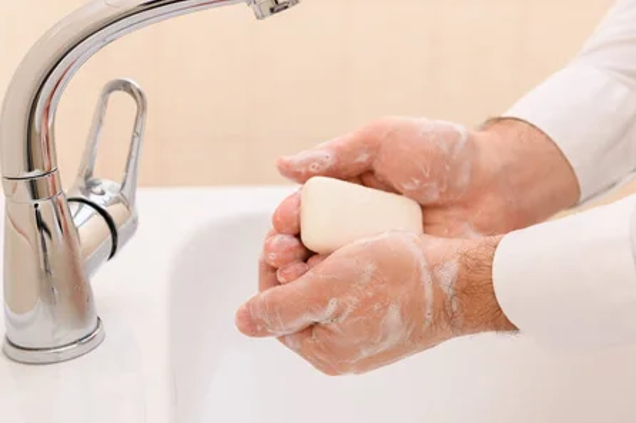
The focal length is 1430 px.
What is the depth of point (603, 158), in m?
1.156
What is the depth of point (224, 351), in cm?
115.9
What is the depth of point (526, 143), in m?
1.155
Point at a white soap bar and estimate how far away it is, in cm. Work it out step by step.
Location: (351, 214)
Endpoints: (300, 214), (421, 212)
Apparent size = sqrt((421 - 300)^2 + (214 - 212)^2) = 121 px
True size: about 8.8 cm
Depth = focal length * true size / apparent size = 1430 * 8.8 / 121 = 104.0 cm
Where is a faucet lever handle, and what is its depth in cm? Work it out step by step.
Location: (109, 188)
Endpoints: (111, 251), (121, 79)
Apparent size = sqrt((121 - 111)^2 + (251 - 79)^2) = 172 px
True size: about 12.2 cm
Depth = focal length * true size / apparent size = 1430 * 12.2 / 172 = 101.4 cm
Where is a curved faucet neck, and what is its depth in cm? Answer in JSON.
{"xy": [106, 29], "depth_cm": 85.7}
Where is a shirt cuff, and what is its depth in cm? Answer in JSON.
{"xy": [576, 281], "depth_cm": 89.6}
